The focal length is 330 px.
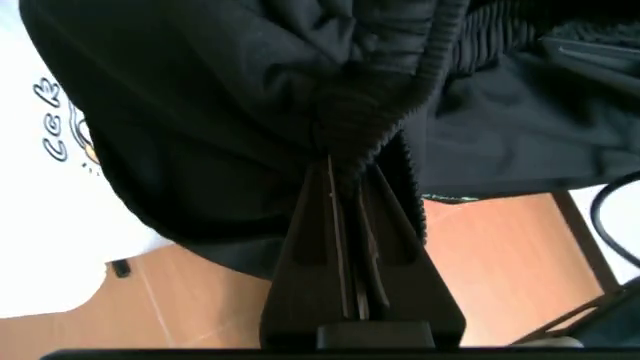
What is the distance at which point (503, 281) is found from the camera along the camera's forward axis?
4.416 ft

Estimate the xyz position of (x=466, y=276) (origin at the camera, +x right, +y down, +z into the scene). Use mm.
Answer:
(610, 396, 1332)

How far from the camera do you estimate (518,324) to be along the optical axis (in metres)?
1.32

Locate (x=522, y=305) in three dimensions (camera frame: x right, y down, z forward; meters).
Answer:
(0.845, 0.519, 1.334)

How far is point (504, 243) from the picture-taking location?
1.38 metres

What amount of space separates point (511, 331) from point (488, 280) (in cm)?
21.5

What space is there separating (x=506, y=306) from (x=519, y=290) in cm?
9.1

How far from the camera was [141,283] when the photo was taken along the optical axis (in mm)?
1323

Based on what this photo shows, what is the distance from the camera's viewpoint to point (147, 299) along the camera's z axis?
1312mm

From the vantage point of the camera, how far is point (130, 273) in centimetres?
132.3

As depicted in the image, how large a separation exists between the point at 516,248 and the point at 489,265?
0.493ft

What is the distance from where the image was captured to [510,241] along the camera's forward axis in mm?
1387

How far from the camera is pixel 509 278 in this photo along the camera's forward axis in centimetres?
135.2

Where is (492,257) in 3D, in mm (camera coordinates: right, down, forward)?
(734, 326, 1362)

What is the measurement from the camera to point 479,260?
1.35 metres
